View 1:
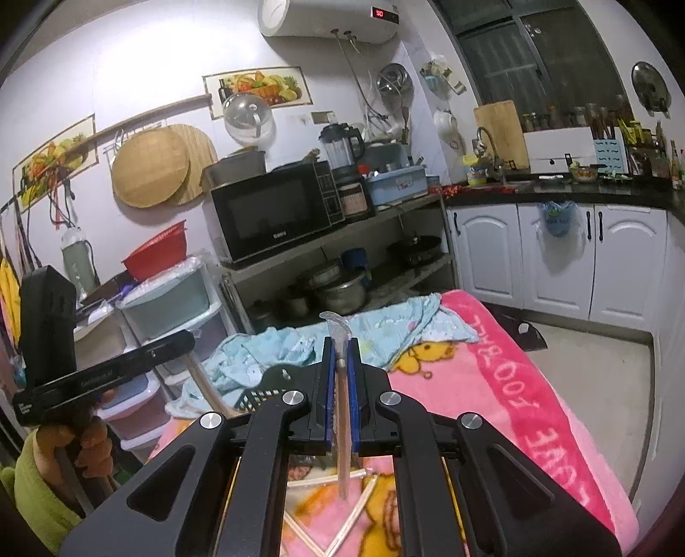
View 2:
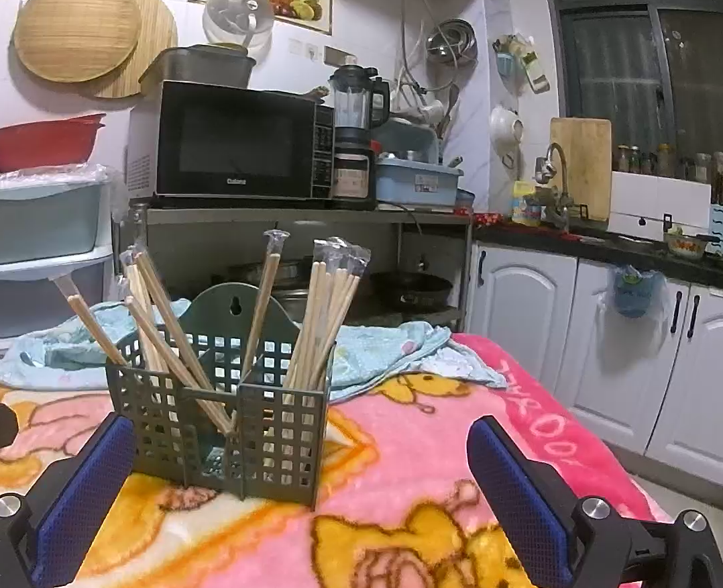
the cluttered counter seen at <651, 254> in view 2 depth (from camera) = 42 inches
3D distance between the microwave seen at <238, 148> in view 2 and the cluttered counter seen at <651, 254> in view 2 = 49 inches
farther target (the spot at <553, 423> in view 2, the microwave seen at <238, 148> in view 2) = the microwave seen at <238, 148> in view 2
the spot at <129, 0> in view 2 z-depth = 33 inches
